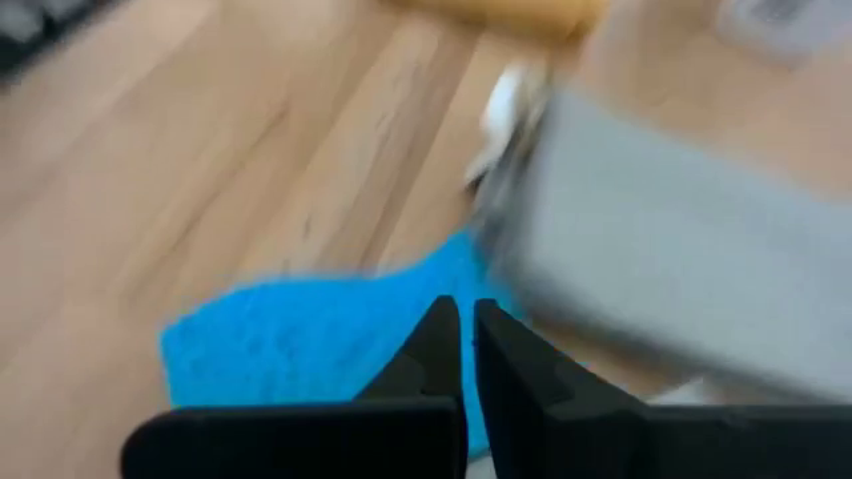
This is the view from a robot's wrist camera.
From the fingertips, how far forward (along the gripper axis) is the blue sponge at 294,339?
2.3 centimetres
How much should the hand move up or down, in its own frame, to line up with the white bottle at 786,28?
up: 8.8 centimetres
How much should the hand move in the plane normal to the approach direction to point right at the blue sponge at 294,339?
left: 5.4 centimetres / down: 2.2 centimetres
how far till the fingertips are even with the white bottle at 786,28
19.9 centimetres
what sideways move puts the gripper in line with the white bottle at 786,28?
right: 20.9 centimetres
